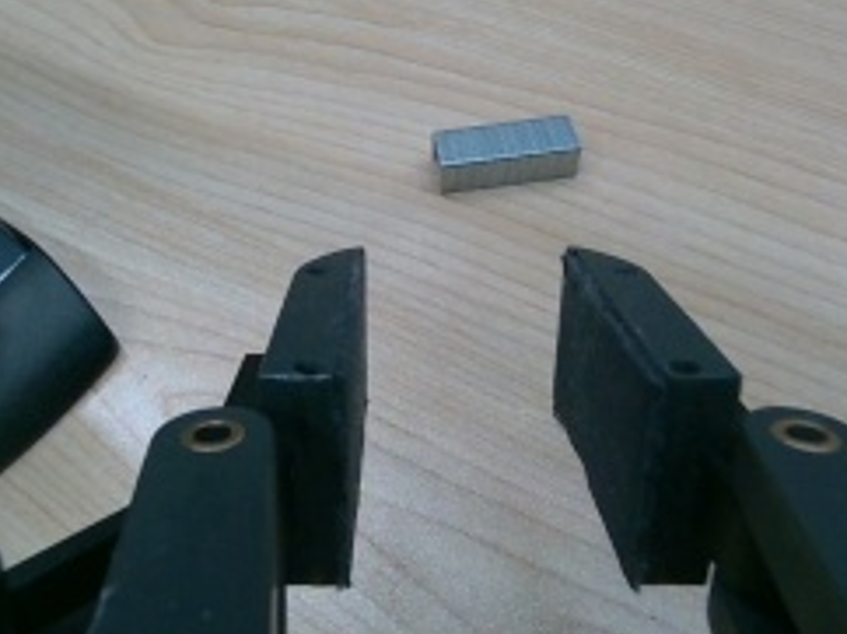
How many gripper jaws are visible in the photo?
Two gripper jaws are visible.
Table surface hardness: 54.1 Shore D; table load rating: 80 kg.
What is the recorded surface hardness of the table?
54.1 Shore D.
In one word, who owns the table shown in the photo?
Unknown.
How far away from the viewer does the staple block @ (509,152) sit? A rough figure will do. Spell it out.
Eighteen centimetres.
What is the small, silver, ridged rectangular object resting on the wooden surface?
It appears to be a block of staples.
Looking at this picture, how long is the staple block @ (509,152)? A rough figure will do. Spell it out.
Three centimetres.
